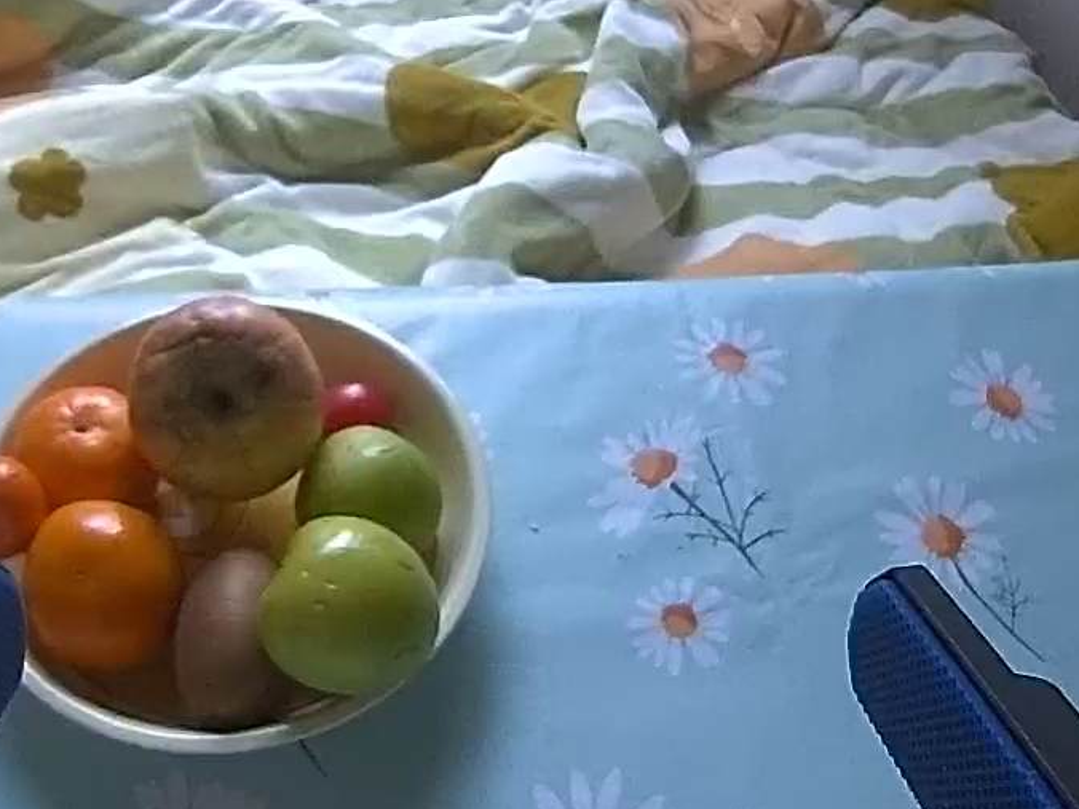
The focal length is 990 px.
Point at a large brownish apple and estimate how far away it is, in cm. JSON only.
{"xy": [222, 370], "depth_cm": 33.1}
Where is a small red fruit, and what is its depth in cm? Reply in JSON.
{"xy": [355, 399], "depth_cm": 39.5}
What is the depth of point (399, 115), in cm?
83.9
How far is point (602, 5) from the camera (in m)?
1.006
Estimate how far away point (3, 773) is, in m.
0.297
